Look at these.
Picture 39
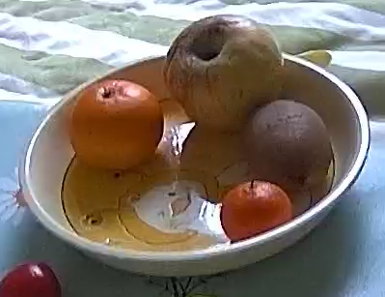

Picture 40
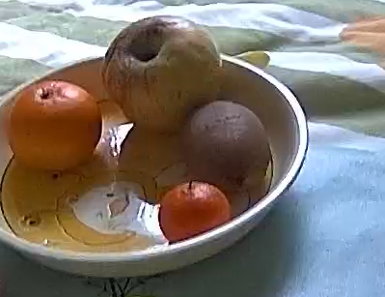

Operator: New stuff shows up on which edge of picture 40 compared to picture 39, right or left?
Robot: right
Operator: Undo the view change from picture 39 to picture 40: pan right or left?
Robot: left
